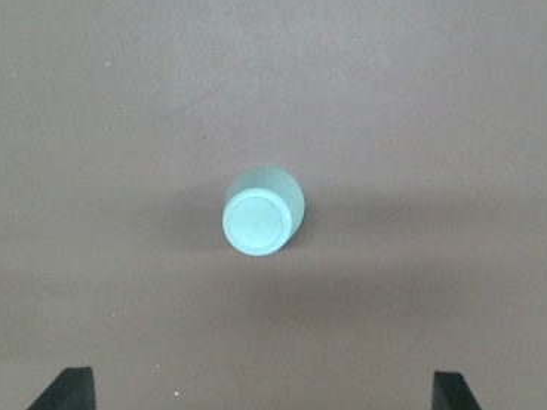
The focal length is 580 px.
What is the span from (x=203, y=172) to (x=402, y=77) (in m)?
0.207

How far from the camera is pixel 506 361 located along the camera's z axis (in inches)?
22.20

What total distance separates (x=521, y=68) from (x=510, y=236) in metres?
0.159

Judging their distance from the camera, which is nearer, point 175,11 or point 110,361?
point 175,11

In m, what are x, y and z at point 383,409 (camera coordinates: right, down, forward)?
(0.111, 0.205, 0.580)

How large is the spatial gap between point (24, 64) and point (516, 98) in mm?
461

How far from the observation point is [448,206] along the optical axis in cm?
54.1

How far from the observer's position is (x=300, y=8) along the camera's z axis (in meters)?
0.517

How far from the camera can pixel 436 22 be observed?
1.678 feet

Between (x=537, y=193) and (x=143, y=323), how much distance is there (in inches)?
15.88

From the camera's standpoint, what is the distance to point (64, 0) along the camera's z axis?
530mm

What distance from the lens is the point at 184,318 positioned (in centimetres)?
57.6

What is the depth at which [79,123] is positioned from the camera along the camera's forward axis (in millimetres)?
549

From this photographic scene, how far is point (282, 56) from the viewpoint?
1.726 ft

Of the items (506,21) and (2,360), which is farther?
(2,360)

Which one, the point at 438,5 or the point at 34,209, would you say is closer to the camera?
the point at 438,5

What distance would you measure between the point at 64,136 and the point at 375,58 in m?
0.302

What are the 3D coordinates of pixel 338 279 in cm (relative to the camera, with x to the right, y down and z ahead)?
(6.4, 7.2, 56.0)

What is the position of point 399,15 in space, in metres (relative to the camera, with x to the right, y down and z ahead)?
(0.116, -0.174, 0.512)

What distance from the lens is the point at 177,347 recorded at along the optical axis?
582 mm

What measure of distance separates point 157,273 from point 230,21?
0.821ft
